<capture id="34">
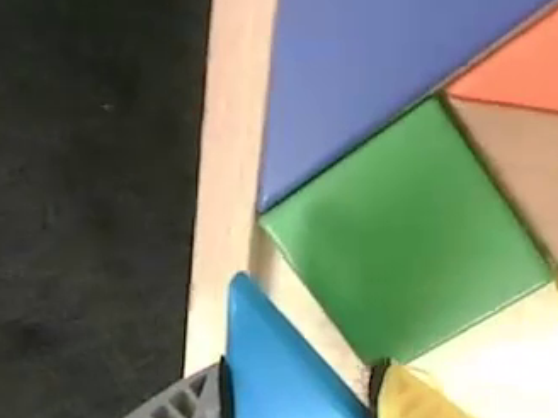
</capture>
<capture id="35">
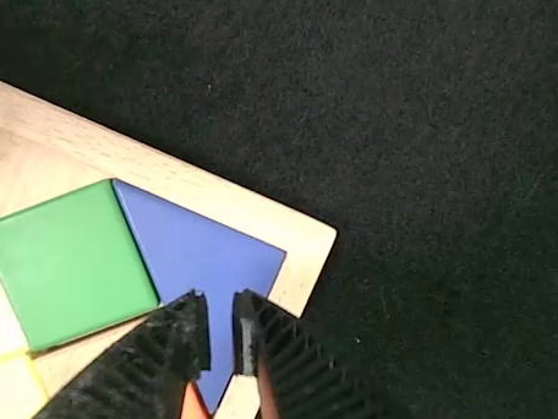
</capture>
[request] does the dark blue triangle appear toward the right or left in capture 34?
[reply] Right
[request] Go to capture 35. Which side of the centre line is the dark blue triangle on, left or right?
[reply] Left
